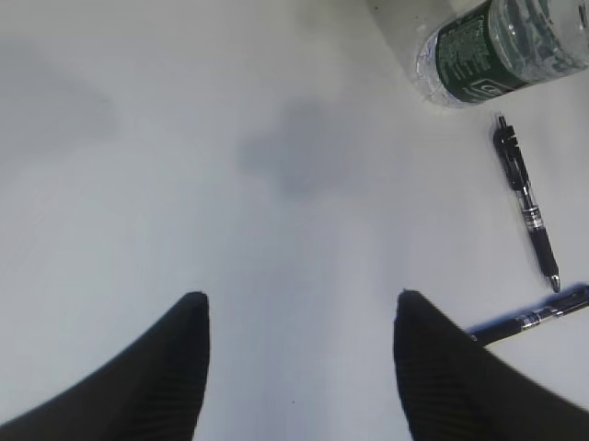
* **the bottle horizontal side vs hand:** right
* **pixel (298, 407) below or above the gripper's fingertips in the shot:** below
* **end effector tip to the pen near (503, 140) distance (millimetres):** 288
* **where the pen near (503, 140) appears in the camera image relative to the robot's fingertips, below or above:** above
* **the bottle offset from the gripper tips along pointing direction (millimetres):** 165
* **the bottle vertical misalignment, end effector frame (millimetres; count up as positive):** 65
